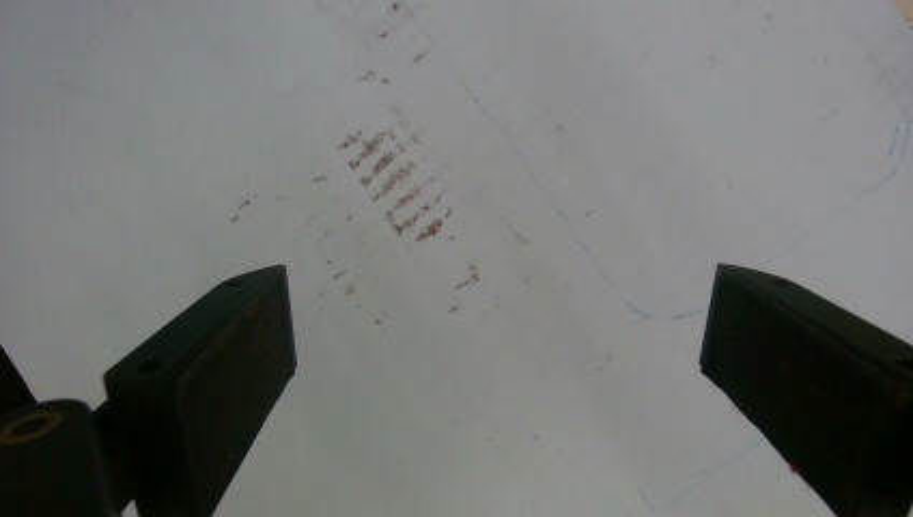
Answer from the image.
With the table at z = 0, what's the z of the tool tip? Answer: approximately 13.8 centimetres
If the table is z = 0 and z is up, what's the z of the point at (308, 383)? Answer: approximately 0.0 centimetres
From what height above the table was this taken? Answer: approximately 25.1 centimetres
